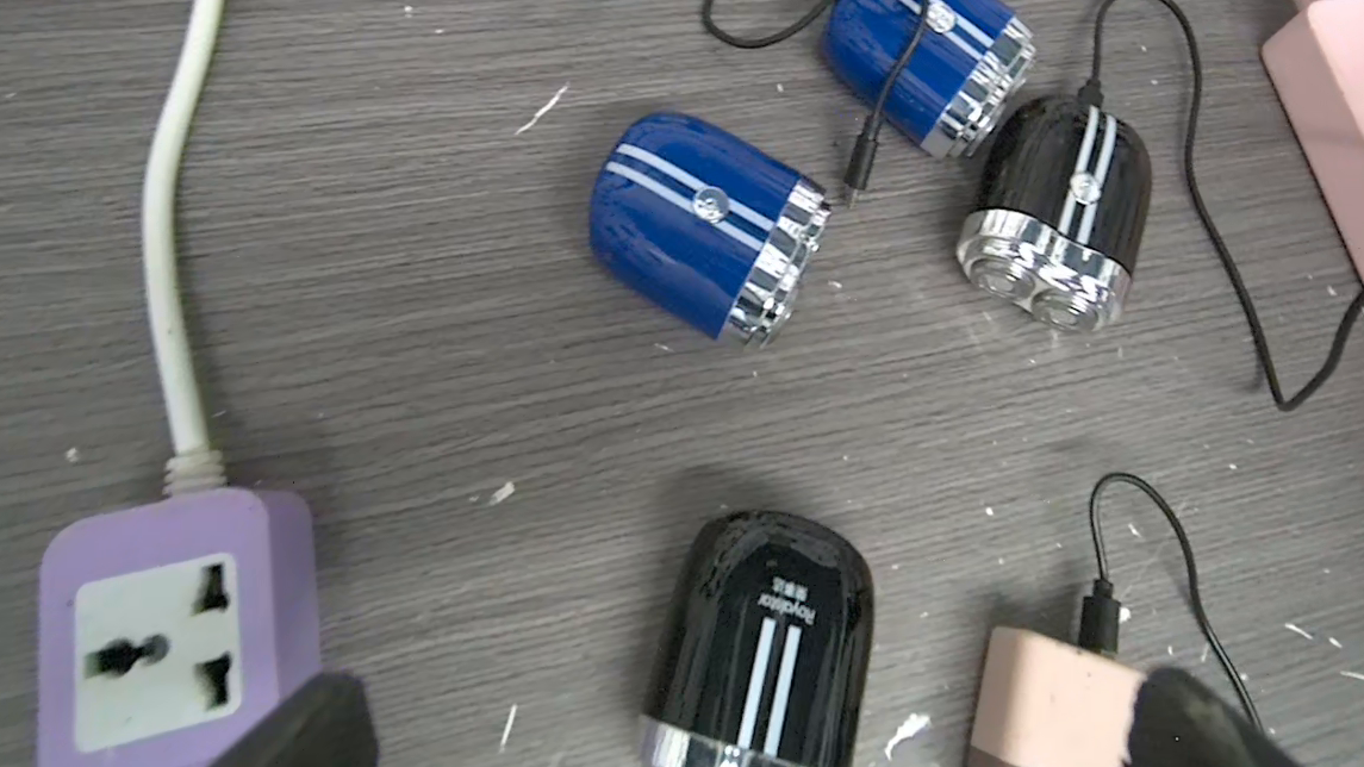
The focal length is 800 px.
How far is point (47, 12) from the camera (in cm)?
24.9
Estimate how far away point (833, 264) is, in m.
0.273
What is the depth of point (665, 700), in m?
0.198
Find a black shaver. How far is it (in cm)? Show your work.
Position in the image: (1053, 209)
Opposite edges: (1025, 313), (1101, 99)
Span in pixels = √((1101 - 1025)² + (313 - 99)²) = 227 px
Physical span ≈ 7.4 cm
Depth = focal length × physical span / span in pixels = 800 × 7.4 / 227 = 26.1 cm
